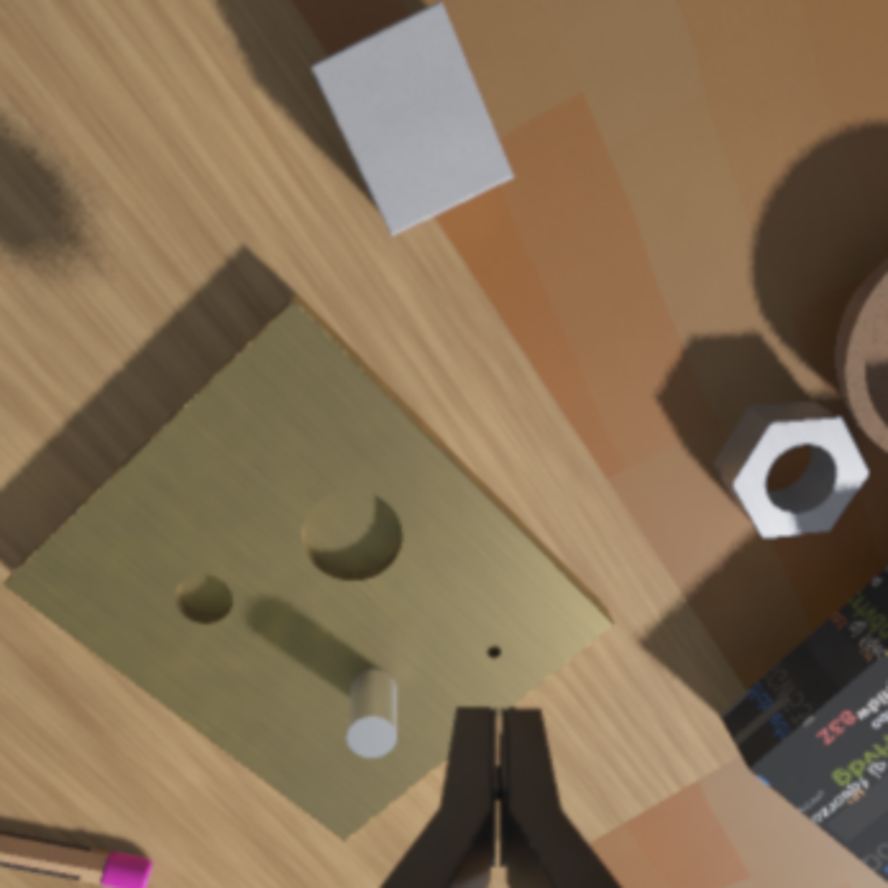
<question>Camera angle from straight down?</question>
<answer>19°</answer>
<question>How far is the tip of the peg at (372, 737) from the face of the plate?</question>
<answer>23 mm</answer>
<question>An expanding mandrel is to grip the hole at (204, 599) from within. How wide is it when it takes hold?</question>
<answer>15 mm</answer>
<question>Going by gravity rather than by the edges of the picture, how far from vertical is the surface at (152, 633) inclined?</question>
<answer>90°</answer>
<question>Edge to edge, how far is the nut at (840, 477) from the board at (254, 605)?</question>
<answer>48 mm</answer>
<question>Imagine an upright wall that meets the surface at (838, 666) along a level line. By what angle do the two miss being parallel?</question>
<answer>0°</answer>
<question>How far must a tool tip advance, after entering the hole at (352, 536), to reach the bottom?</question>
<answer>6 mm</answer>
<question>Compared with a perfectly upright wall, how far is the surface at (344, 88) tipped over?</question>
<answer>90°</answer>
